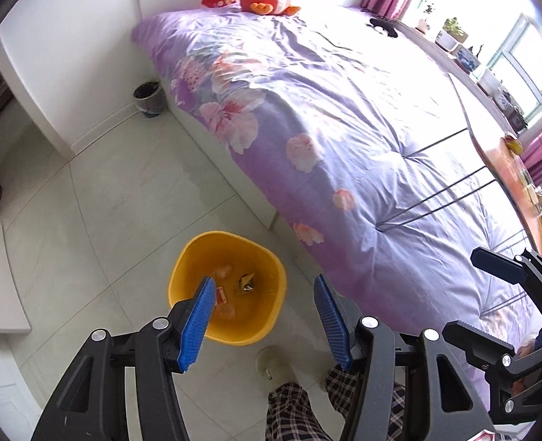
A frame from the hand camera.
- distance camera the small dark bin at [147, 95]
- 90.0 centimeters
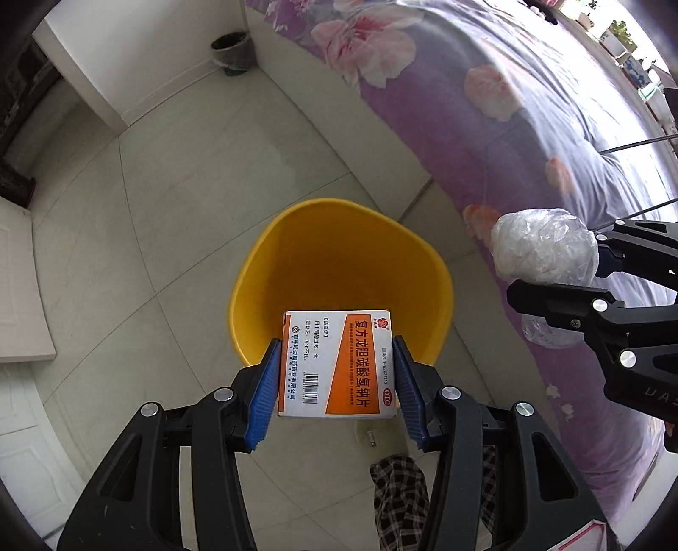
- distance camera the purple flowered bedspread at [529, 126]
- 18.6 centimeters
